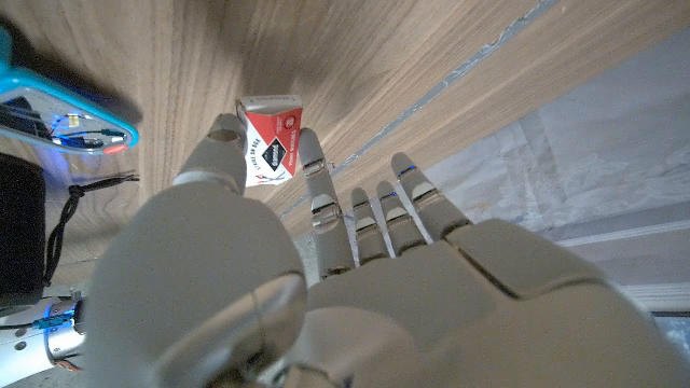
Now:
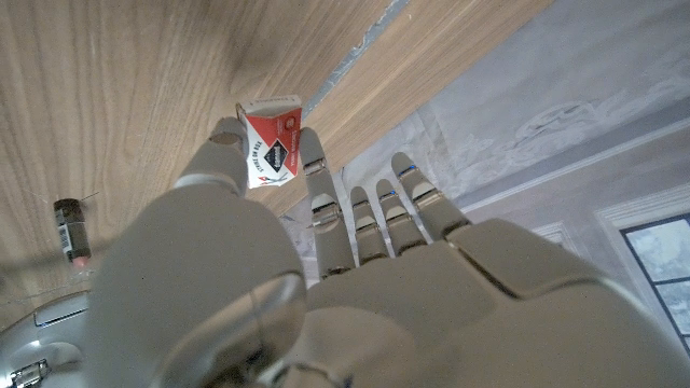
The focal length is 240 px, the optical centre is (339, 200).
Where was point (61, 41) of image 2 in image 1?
[238, 30]
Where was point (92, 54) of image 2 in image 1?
[256, 43]
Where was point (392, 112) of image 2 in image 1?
[492, 120]
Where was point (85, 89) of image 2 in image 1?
[239, 77]
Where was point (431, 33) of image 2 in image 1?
[578, 31]
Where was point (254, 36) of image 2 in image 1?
[396, 28]
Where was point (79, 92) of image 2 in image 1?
[233, 78]
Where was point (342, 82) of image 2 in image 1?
[457, 83]
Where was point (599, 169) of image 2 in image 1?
out of view
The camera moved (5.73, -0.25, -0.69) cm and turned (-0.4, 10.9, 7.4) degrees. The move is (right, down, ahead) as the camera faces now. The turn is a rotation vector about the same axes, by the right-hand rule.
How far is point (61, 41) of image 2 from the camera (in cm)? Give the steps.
Same point in image 1: (238, 30)
Lens distortion: small, but non-square pixels can throw off triangulation
Depth by eye ≈ 13.4 cm
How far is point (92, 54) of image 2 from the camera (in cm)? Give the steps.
Same point in image 1: (256, 43)
Lens distortion: small, but non-square pixels can throw off triangulation
Depth by eye ≈ 14.5 cm
